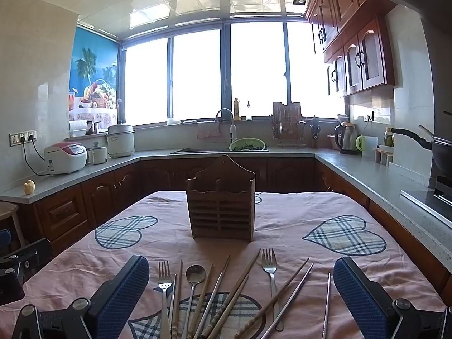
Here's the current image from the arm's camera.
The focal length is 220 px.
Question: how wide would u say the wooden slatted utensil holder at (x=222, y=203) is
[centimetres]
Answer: 14.2 centimetres

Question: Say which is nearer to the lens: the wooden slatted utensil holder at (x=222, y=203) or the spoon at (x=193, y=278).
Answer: the spoon

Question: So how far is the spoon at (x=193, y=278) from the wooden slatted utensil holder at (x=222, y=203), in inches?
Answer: 6.6 inches

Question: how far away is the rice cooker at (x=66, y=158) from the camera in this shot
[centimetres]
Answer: 102.9 centimetres

